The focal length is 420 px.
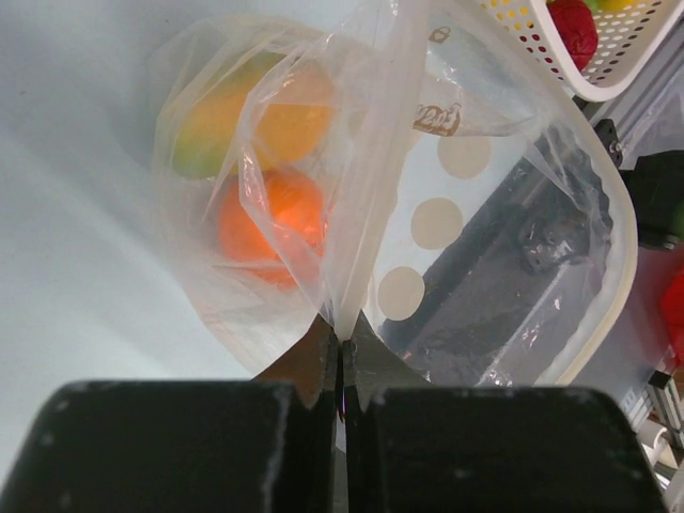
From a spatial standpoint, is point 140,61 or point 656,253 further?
point 656,253

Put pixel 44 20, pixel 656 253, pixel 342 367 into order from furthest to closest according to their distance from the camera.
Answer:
pixel 656 253
pixel 44 20
pixel 342 367

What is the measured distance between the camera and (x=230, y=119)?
0.273 metres

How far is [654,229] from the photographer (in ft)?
1.235

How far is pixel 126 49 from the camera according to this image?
0.800 feet

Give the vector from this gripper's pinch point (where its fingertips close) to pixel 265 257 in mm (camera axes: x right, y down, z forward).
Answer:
(-55, -20, 150)

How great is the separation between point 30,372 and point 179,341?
0.287 ft

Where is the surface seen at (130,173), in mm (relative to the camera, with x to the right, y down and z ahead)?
(-134, -54, 259)

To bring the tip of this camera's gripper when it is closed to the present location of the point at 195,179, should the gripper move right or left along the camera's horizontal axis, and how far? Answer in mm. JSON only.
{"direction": "left", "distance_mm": 97}

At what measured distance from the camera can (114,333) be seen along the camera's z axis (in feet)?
0.904

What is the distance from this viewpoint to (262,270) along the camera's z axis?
30.4cm

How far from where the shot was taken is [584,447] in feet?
0.103

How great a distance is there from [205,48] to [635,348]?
2.459 feet

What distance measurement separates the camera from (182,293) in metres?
0.292

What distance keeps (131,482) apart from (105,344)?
0.938ft

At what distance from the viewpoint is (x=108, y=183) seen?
0.254m

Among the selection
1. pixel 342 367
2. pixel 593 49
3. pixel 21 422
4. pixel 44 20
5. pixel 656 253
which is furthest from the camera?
pixel 656 253

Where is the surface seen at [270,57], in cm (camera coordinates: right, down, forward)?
(-5.0, -13.7, 28.0)

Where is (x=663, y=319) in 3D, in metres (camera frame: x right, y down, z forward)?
(0.538, 0.100, 0.700)

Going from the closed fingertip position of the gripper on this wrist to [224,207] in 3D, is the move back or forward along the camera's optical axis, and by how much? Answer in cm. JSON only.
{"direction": "forward", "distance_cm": 13.5}

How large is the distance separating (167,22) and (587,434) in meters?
0.298

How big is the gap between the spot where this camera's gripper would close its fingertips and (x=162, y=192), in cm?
17.8

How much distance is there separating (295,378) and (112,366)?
0.824 feet

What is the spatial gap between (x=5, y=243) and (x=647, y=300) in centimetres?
79.5

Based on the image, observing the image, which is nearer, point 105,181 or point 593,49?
point 105,181

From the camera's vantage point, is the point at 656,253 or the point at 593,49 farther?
the point at 656,253

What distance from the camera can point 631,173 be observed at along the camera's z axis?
0.405 metres
